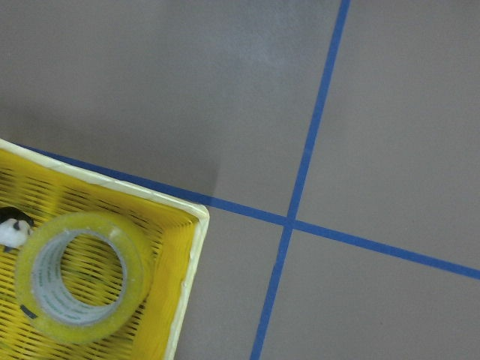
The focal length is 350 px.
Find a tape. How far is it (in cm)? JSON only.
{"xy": [64, 318], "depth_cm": 31.1}
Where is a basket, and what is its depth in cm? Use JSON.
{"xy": [47, 187], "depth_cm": 36.0}
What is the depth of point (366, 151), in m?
0.390
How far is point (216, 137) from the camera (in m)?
0.378
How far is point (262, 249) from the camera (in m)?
0.377
